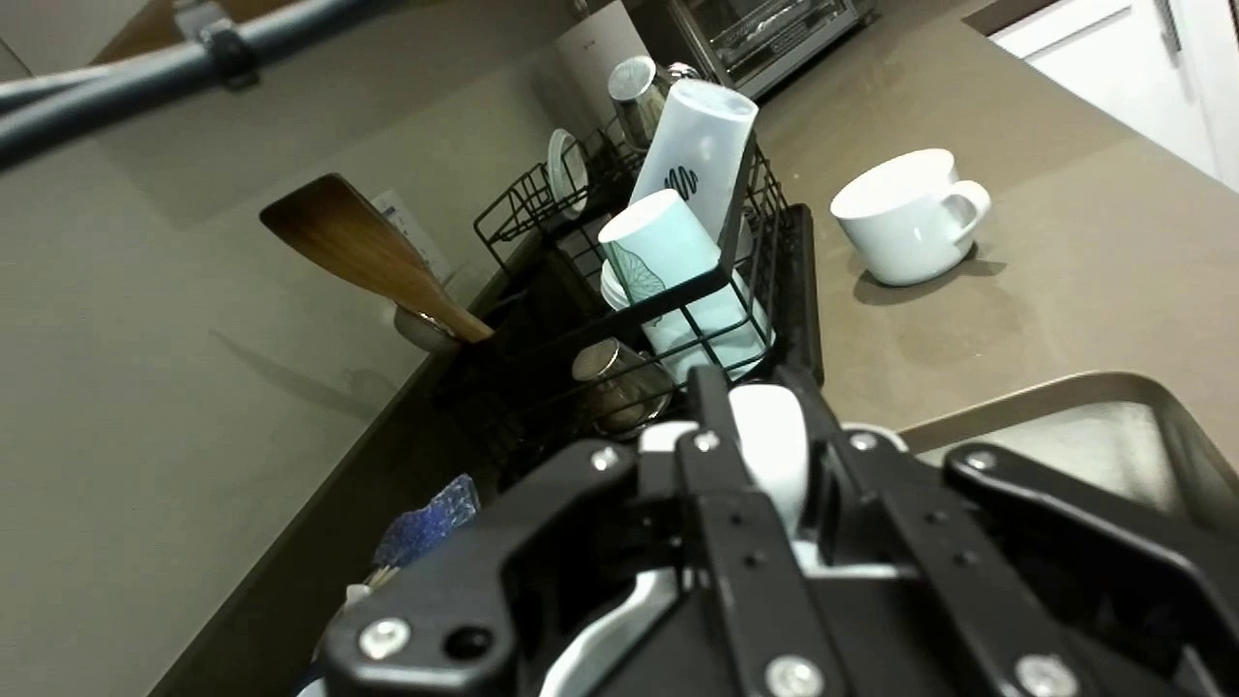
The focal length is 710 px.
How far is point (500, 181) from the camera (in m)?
0.955
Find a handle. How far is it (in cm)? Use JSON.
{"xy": [965, 190], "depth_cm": 47.4}
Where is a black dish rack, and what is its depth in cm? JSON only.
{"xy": [509, 390], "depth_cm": 57.7}
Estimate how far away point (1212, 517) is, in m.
0.333
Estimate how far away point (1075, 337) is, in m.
0.394
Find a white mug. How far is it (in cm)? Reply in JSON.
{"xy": [910, 211], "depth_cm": 49.1}
